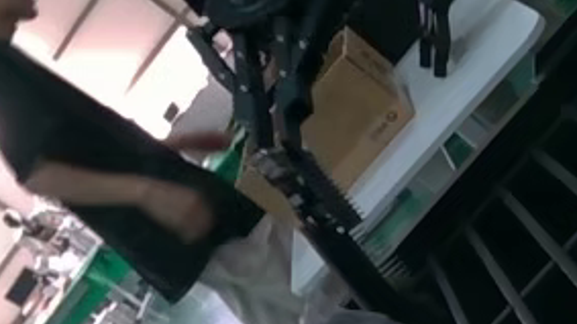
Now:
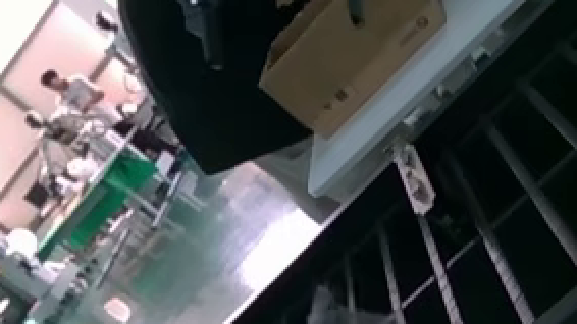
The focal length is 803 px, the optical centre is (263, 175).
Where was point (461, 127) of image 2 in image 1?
[443, 230]
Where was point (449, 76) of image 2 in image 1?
[423, 169]
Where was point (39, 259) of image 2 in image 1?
out of view
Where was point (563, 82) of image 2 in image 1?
[535, 189]
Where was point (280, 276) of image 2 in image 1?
out of view
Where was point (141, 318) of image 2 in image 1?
out of view
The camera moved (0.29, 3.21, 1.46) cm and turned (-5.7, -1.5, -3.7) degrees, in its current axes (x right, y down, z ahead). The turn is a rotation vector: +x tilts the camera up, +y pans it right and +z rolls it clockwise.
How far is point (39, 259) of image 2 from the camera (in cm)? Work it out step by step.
Same point in image 1: out of view, so can't triangulate
Depth by eye ≈ 742.1 cm
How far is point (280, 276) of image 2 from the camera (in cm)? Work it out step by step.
Same point in image 1: out of view, so can't triangulate
Depth by eye ≈ 67.9 cm
